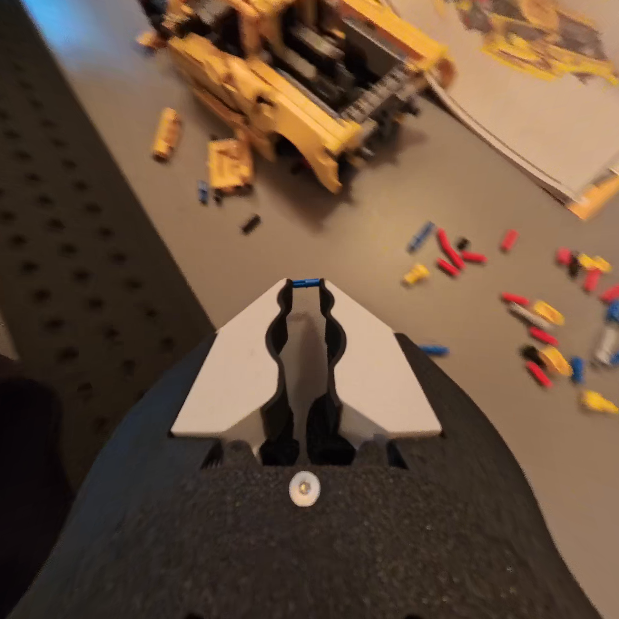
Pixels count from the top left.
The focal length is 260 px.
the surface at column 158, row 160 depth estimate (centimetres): 20.7
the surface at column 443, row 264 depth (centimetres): 17.7
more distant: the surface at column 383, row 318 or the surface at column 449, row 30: surface at column 449, row 30
